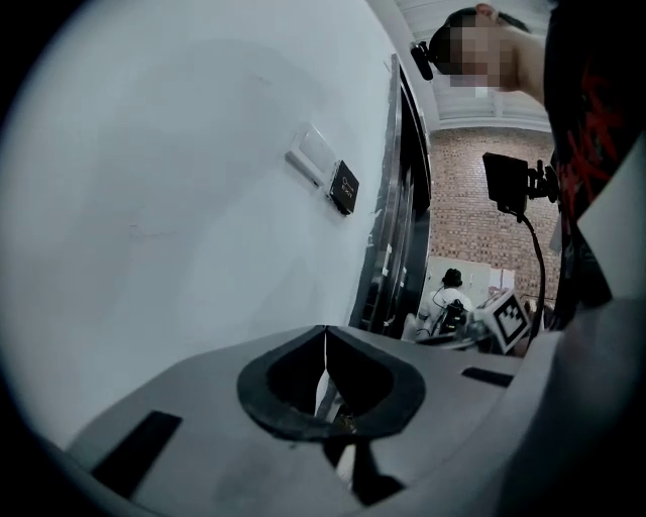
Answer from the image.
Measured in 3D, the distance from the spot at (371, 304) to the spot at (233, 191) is 36 centimetres.
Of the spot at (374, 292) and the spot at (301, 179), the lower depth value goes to the spot at (301, 179).
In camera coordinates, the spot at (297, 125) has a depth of 20 centimetres.
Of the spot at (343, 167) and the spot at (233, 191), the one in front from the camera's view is the spot at (233, 191).
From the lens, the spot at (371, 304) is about 36 centimetres away.
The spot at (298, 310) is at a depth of 24 centimetres.
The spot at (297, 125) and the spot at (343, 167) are 12 centimetres apart.
